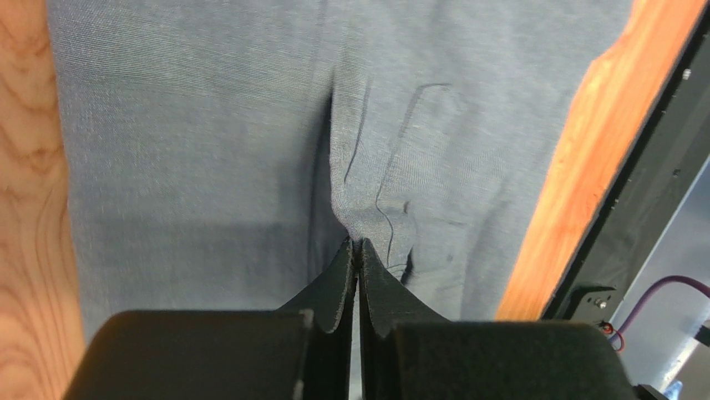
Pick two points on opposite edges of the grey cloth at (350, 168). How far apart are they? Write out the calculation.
True size ≈ 24.8 cm
Edges: (70, 168), (547, 168)
Size in the image = 547 - 70 = 477 px
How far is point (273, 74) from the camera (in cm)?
13.5
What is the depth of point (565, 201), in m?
0.29
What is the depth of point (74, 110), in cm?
11.8
